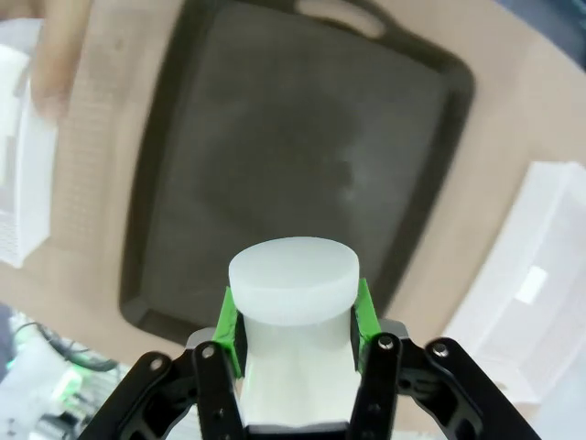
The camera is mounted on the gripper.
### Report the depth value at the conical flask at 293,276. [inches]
I'd say 4.9 in.

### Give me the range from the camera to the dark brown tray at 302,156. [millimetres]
Approximately 319 mm.

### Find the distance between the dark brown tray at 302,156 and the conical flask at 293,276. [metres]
Just about 0.215 m.

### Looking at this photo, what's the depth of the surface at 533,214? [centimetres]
It's 34.0 cm away.

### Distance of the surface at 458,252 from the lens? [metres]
Depth: 0.356 m.

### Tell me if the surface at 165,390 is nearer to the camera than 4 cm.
No.

